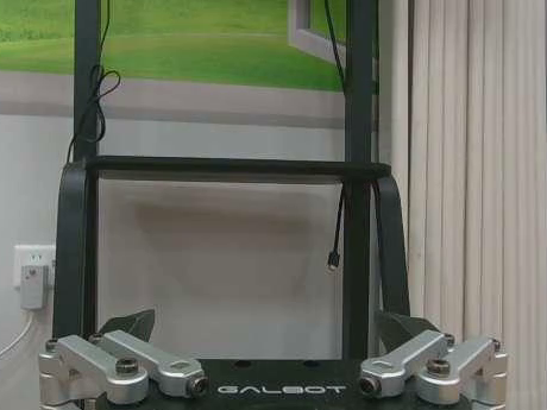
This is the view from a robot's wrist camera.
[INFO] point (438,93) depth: 97.6 cm
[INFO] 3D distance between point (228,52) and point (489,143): 58.1 cm
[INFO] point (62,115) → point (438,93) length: 76.0 cm
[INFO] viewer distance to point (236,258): 100.6 cm
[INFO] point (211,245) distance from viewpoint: 99.0 cm
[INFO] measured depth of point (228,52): 99.6 cm
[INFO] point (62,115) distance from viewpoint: 90.3 cm
